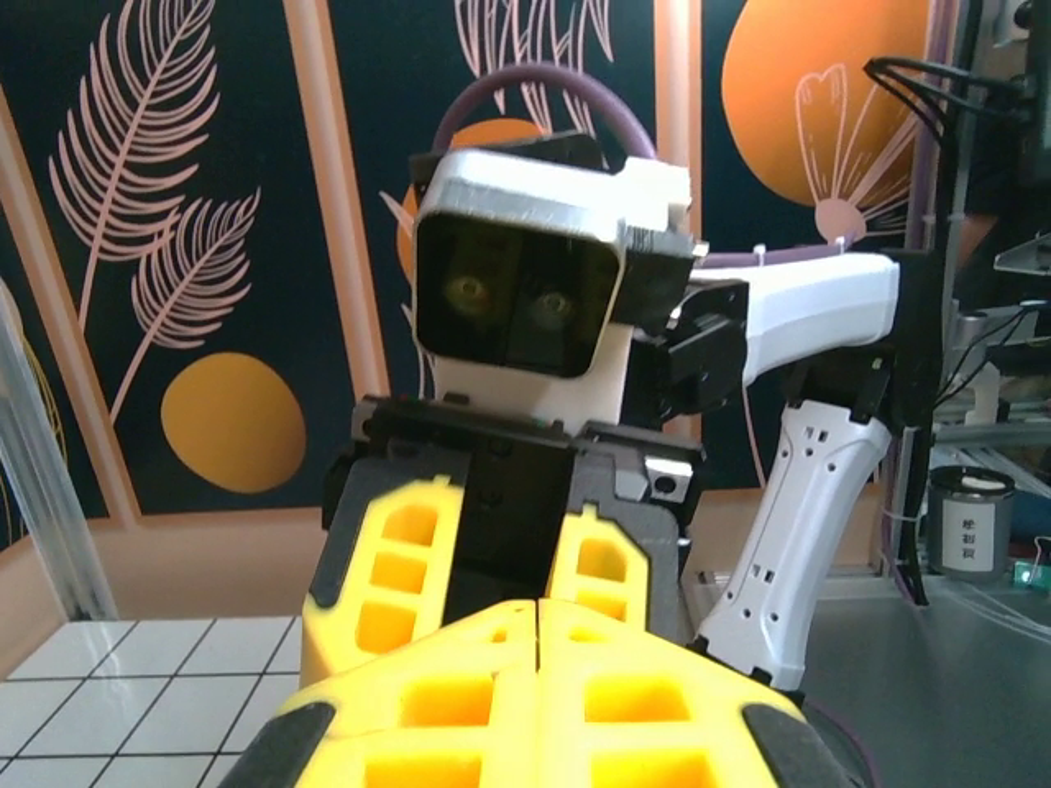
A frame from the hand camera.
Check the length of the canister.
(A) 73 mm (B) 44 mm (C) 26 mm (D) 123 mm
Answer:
D
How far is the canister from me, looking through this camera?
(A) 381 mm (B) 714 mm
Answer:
B
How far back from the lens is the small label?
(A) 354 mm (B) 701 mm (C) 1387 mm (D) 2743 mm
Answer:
B
